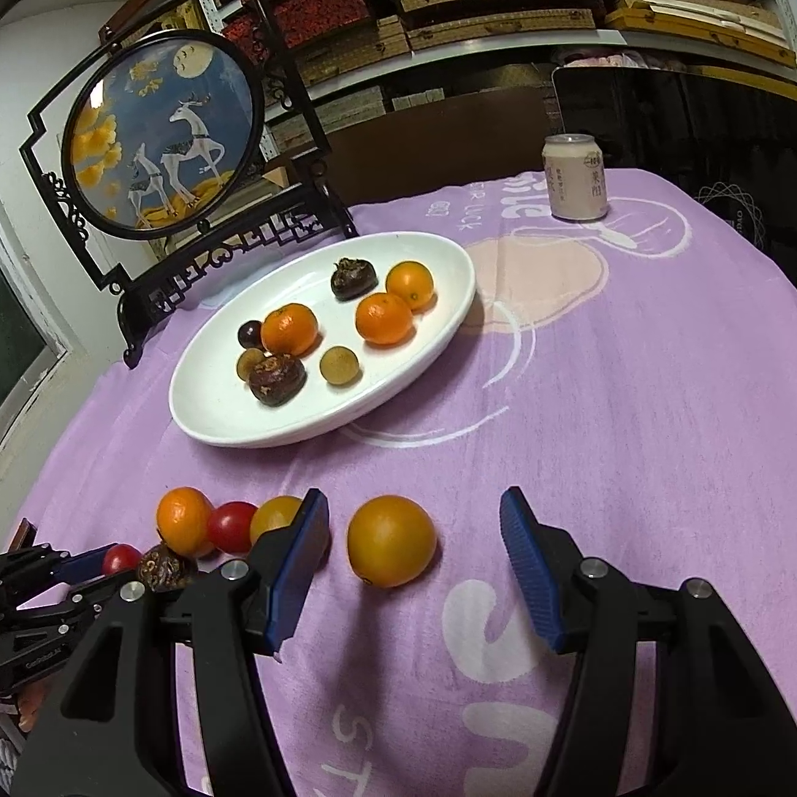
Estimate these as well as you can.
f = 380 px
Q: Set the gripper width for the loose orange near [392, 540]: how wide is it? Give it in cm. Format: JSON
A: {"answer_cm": 3.6}
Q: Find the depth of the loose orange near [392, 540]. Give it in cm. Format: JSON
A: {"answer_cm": 13.3}
